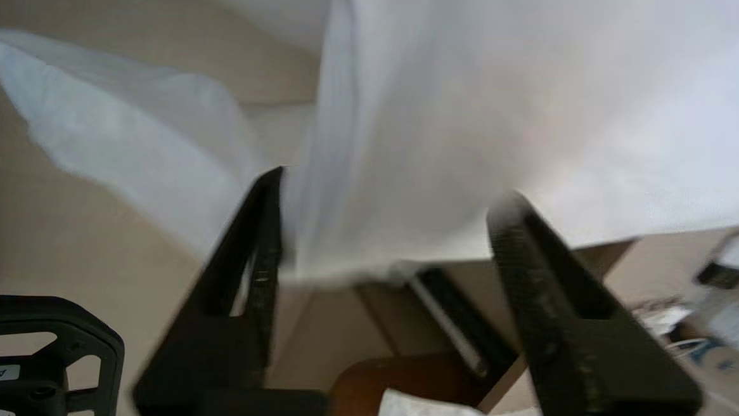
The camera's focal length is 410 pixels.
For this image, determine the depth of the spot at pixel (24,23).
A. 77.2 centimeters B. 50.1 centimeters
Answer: B. 50.1 centimeters
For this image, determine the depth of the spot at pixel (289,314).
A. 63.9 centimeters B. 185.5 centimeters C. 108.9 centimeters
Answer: C. 108.9 centimeters
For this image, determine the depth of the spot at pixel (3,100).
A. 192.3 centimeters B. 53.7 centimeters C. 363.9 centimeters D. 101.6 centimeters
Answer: B. 53.7 centimeters
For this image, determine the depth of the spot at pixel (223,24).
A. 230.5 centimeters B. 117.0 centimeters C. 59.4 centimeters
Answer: C. 59.4 centimeters
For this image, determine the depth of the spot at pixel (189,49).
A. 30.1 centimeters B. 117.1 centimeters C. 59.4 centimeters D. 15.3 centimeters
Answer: C. 59.4 centimeters
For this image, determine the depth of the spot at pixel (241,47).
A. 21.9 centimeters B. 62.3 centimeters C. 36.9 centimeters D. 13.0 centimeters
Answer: B. 62.3 centimeters
